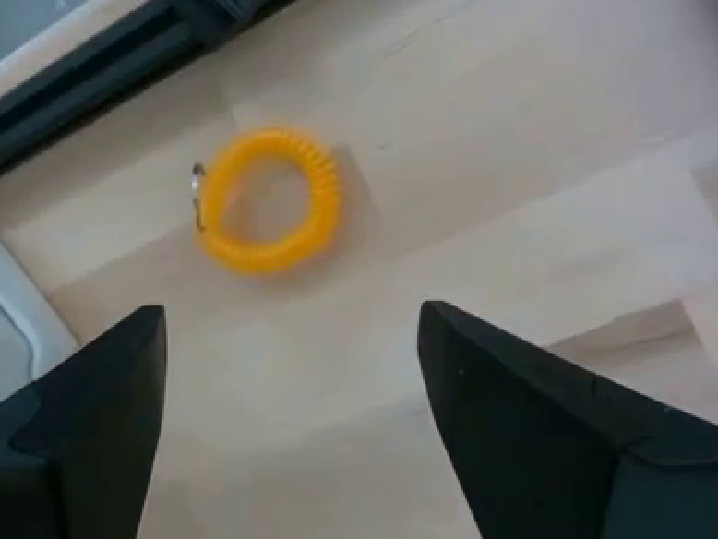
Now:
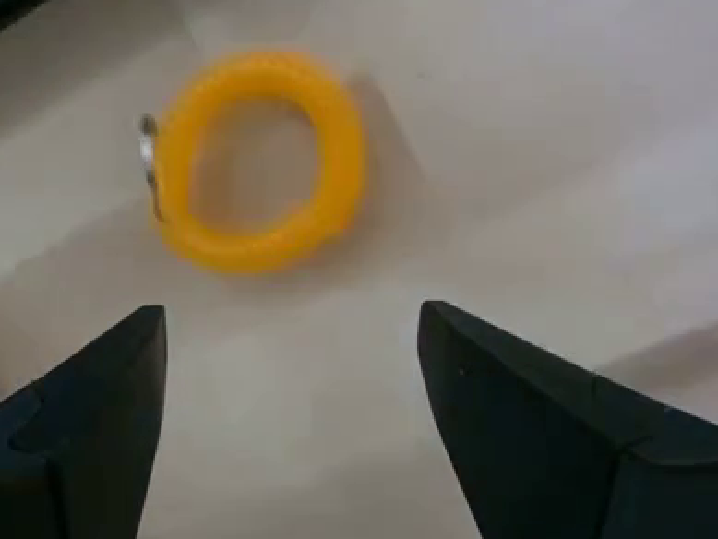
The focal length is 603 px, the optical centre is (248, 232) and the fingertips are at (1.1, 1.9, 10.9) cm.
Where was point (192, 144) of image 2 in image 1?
[227, 184]
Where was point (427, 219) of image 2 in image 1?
[386, 243]
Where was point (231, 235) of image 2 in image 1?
[250, 247]
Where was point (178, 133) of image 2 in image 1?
[217, 177]
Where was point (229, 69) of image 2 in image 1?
[253, 137]
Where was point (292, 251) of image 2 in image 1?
[288, 260]
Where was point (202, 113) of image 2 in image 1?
[234, 165]
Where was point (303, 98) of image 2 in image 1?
[301, 159]
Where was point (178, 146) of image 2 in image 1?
[216, 184]
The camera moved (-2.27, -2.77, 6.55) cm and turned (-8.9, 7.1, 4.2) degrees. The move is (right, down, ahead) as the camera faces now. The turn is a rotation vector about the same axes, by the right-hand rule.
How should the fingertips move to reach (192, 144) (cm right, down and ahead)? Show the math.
Match in image 1: (227, 184)
Lens distortion: small
Corrected for the turn = (227, 184) rotated by (8.9, -7.1, -4.2) degrees = (143, 91)
Disparity in y = 91 - 144 = -53 px
Pixels from centre = 91 - 232 = -141 px
Depth = (focal length · move down - pixels from centre · move ahead) / disparity = (603 · (-2.77) - (-141) · 6.55) / (-53) = (-1670.31 - (-923.55)) / (-53) = -746.76 / (-53) = 14.1 cm
Right of the camera = (x - centre x) · depth / focal length = (192 - 248) · 14.1 / 603 = -1.3 cm
Down from the camera = (y - centre y) · depth / focal length = (144 - 232) · 14.1 / 603 = -2.1 cm
Offset = (right, down, depth) - fingertips = (-1.3, -2.1, 14.1) - (1.1, 1.9, 10.9) = (-2.4, -4.0, 3.2) cm
Would closing now pinch that exact spot? no
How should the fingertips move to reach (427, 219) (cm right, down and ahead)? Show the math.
Match in image 1: (386, 243)
Lens distortion: small
Corrected for the turn = (386, 243) rotated by (8.9, -7.1, -4.2) degrees = (307, 142)
Disparity in x = 307 - 427 = -120 px
Pixels from centre = 307 - 248 = 59 px
Depth = (focal length · move right - pixels from centre · move ahead) / disparity = (603 · (-2.27) - 59 · 6.55) / (-120) = (-1368.81 - 386.45) / (-120) = -1755.26 / (-120) = 14.6 cm
Right of the camera = (x - centre x) · depth / focal length = (427 - 248) · 14.6 / 603 = 4.3 cm
Down from the camera = (y - centre y) · depth / focal length = (219 - 232) · 14.6 / 603 = -0.3 cm
Offset = (right, down, depth) - fingertips = (4.3, -0.3, 14.6) - (1.1, 1.9, 10.9) = (3.2, -2.2, 3.7) cm
Would closing now pinch that exact spot? no
